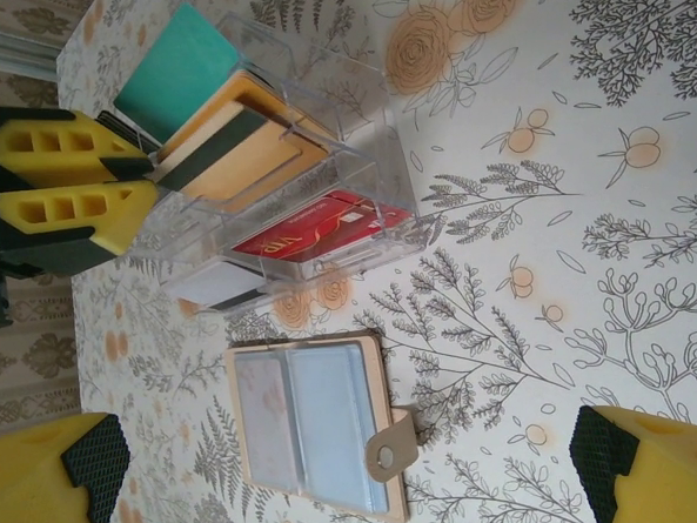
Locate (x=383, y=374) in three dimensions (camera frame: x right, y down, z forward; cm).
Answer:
(2.0, 6.3, 25.8)

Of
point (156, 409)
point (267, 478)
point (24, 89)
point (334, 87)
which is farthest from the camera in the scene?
point (24, 89)

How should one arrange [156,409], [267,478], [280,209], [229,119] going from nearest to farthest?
[229,119] < [280,209] < [267,478] < [156,409]

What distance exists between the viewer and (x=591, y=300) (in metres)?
0.184

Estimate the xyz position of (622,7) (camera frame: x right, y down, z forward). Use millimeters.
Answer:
(104, -96, 172)

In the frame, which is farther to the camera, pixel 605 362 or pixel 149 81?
pixel 149 81

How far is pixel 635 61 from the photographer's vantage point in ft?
0.558

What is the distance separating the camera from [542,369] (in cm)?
19.9

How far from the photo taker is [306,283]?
0.298 meters

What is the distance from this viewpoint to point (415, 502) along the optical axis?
24.9cm

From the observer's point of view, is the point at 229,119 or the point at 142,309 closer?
the point at 229,119

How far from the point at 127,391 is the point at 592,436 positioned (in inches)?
21.54

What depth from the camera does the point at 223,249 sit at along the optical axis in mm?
278

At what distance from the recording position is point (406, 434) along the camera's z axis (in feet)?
0.782

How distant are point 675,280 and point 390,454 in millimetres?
145

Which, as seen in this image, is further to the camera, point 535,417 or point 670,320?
point 535,417

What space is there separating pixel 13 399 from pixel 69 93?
44.5 centimetres

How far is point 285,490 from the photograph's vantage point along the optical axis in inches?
12.45

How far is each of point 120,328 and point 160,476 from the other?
173 millimetres

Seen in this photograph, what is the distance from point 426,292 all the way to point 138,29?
43.6 cm

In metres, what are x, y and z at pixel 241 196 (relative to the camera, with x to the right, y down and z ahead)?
(-0.059, -0.035, 0.250)

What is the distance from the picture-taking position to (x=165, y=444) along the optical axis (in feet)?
1.517

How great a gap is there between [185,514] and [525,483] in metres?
0.362
